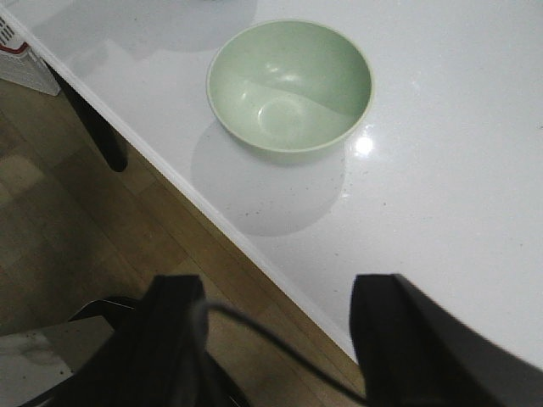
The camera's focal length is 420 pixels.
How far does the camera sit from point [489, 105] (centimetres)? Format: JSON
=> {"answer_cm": 39.1}
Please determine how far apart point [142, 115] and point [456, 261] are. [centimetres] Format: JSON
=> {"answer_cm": 30.0}
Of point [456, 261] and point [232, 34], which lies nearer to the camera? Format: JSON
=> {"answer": "point [456, 261]"}
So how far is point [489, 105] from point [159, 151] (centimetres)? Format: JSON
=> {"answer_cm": 30.7}
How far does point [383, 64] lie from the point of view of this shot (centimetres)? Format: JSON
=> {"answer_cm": 41.2}
